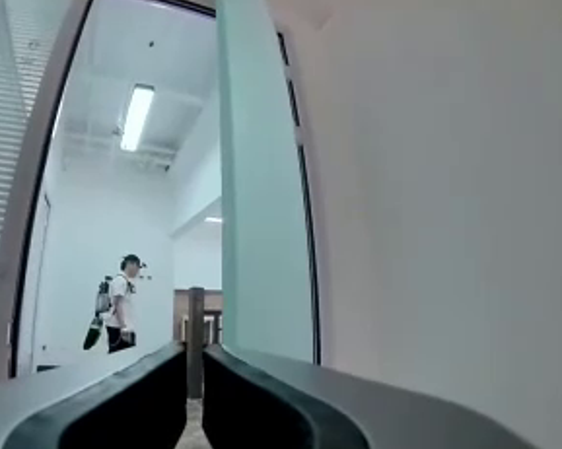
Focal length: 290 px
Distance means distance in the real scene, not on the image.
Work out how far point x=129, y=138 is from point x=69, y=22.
2.448m
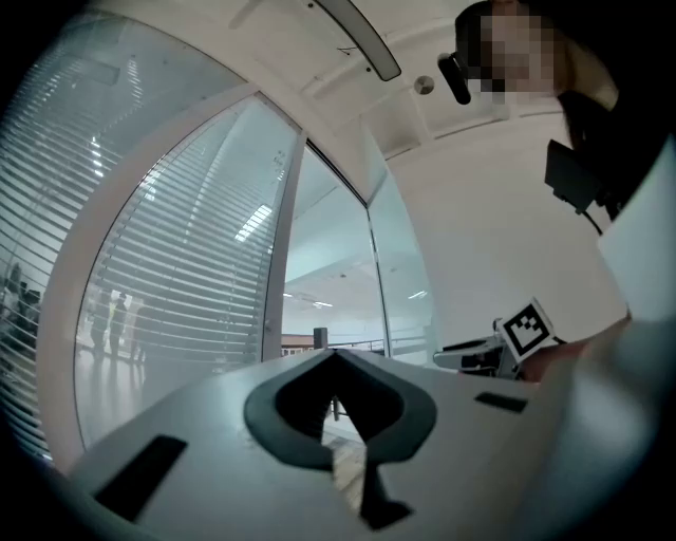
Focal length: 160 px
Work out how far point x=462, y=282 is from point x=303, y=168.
2.735m
